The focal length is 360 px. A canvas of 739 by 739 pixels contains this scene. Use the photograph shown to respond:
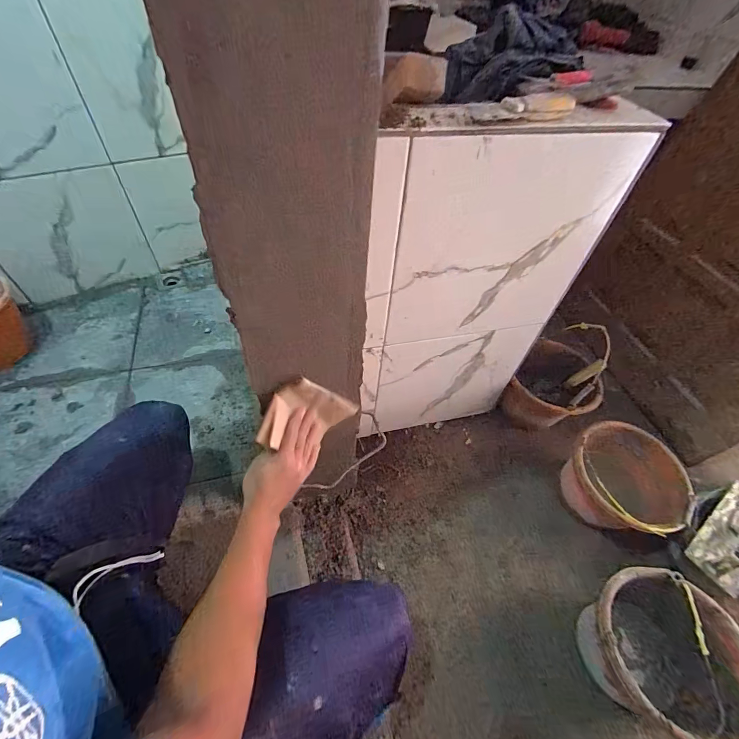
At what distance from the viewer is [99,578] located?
0.439 m

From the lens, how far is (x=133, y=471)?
571 millimetres

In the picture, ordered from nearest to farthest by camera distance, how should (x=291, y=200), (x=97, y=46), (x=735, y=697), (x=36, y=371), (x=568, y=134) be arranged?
(x=291, y=200) → (x=568, y=134) → (x=735, y=697) → (x=97, y=46) → (x=36, y=371)

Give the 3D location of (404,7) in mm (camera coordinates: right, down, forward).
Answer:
(71, -737, 732)

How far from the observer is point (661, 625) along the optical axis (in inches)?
32.39

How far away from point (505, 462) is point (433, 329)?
586 millimetres

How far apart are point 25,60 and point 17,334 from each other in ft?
2.472

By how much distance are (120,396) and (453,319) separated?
933 millimetres

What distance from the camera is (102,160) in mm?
1074

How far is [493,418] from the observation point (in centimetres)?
119.8

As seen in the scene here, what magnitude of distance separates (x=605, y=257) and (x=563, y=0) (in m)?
0.925

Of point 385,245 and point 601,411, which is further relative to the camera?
point 601,411

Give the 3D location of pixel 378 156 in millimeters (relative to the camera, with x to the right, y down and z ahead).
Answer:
(12, -285, 481)

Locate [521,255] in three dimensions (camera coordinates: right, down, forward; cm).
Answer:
(28.4, -21.3, 67.0)

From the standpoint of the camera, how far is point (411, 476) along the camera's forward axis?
1.052 m

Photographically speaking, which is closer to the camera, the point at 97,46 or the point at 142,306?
the point at 97,46

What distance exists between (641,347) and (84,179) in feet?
6.274

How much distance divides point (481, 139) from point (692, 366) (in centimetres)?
116.6

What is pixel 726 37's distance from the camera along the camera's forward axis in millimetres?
1214

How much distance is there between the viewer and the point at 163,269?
1370mm

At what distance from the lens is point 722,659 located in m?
0.726

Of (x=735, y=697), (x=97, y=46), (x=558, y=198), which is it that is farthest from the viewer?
(x=97, y=46)

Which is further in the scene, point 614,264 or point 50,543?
point 614,264
